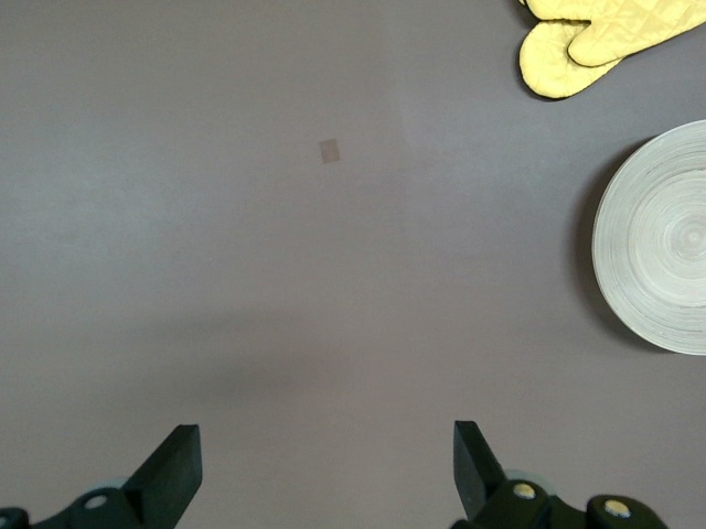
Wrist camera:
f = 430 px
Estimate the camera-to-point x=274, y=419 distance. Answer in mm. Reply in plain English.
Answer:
I'd say 612 mm.
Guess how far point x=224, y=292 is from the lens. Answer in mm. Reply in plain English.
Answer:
Its depth is about 594 mm.
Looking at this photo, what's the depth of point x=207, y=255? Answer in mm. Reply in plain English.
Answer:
Depth: 589 mm.
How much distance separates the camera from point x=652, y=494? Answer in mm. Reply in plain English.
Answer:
Point x=652, y=494 sits about 613 mm away.
